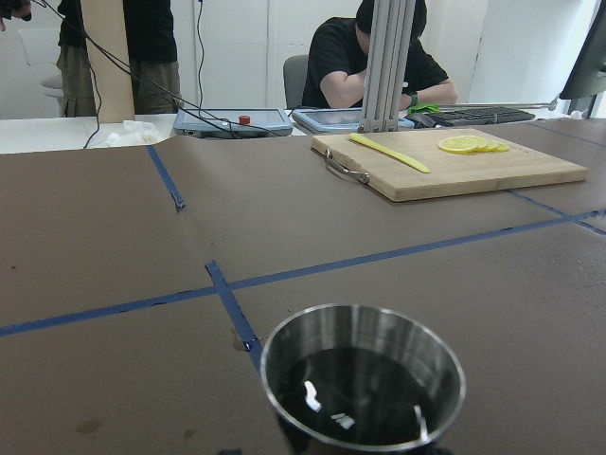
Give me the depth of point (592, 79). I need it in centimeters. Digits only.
117
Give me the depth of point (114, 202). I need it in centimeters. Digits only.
47
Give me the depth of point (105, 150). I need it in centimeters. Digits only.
63
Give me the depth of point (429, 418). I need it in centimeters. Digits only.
21
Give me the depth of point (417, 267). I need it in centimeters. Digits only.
38
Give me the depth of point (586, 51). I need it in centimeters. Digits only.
105
